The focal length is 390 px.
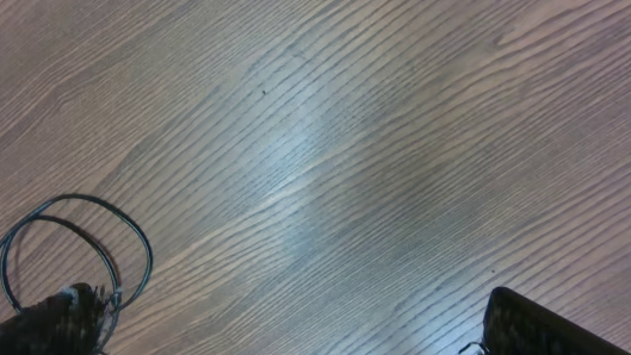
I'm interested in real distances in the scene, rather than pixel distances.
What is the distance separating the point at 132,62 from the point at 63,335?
37.4 centimetres

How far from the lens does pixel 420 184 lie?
38.8 cm

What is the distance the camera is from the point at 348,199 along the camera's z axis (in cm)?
39.2

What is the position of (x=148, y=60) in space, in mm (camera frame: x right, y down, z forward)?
(-173, -122, 389)

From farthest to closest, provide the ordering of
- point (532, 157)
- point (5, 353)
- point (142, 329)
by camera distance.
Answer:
point (142, 329)
point (532, 157)
point (5, 353)

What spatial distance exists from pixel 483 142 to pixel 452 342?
204 millimetres

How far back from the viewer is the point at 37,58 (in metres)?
0.395

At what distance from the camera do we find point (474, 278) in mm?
394

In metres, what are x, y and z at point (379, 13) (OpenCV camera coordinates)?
(0.063, -0.160, 0.374)

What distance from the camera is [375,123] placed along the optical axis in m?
0.384

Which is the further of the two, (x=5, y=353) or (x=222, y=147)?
(x=222, y=147)

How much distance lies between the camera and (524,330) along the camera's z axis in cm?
8.4

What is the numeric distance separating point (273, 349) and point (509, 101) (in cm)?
34.5

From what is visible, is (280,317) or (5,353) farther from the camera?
(280,317)

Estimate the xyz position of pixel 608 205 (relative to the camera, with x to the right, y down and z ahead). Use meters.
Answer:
(0.281, 0.027, 0.381)

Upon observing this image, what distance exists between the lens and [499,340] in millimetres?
93

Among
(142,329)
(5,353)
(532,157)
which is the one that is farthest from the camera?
(142,329)

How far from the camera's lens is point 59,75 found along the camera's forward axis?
1.296ft

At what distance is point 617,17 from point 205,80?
1.302ft

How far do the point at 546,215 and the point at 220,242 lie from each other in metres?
0.326

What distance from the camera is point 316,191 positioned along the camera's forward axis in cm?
39.3

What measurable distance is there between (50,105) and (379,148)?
1.154ft
